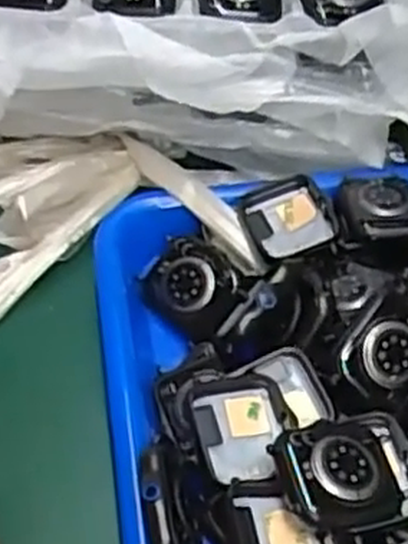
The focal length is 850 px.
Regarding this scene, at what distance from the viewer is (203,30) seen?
380 millimetres

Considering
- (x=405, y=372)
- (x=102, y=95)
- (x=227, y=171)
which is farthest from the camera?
(x=227, y=171)

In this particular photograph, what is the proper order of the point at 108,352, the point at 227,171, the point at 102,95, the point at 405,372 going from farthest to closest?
1. the point at 227,171
2. the point at 102,95
3. the point at 108,352
4. the point at 405,372

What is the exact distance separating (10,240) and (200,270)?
0.099m

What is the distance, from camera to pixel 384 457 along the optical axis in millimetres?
303

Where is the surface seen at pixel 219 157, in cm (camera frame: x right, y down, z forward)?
(0.8, -5.7, 42.6)

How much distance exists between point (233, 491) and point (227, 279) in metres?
0.106

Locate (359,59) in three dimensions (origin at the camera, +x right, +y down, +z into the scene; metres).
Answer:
(0.070, -0.095, 0.386)

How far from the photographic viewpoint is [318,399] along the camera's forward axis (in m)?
0.334

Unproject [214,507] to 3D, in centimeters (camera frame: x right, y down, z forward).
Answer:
(0.4, 9.0, 32.1)

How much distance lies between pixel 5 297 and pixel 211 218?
9.8 cm

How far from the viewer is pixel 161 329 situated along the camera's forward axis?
1.233 feet

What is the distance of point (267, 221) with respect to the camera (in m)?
0.381

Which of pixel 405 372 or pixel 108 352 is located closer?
pixel 405 372

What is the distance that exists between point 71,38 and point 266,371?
168mm

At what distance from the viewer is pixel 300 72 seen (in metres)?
0.388

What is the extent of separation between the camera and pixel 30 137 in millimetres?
432

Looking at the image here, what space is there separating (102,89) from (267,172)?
0.293 ft

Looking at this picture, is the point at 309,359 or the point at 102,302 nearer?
the point at 309,359

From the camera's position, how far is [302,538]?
0.287 m

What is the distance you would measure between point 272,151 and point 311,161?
20mm

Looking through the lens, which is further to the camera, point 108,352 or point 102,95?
point 102,95

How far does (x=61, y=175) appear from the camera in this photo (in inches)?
16.03
